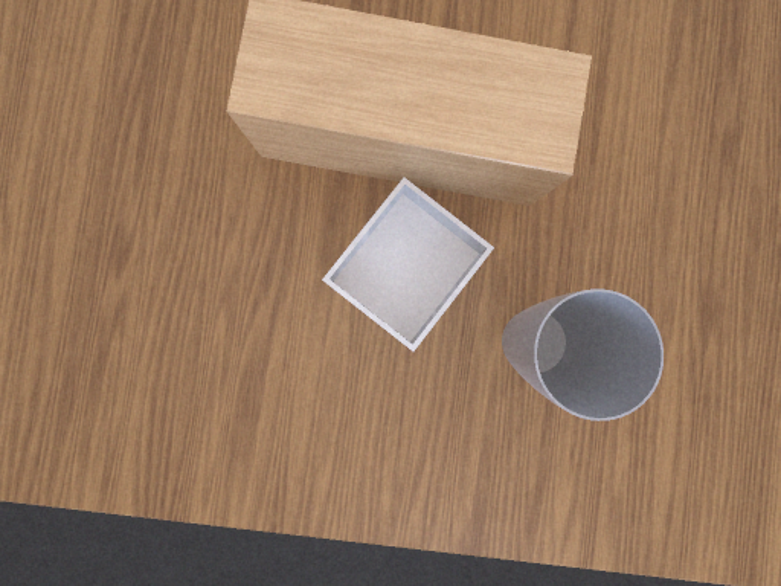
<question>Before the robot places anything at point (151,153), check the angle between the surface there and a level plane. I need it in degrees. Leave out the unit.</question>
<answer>0</answer>
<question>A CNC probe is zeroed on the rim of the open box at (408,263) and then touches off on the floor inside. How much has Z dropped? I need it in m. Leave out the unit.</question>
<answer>0.023</answer>
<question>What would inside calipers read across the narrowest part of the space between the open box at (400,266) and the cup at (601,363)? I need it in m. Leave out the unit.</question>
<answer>0.037</answer>
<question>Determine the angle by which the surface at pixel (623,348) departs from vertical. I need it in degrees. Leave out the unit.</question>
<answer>5</answer>
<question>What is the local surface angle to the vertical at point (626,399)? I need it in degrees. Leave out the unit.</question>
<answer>3</answer>
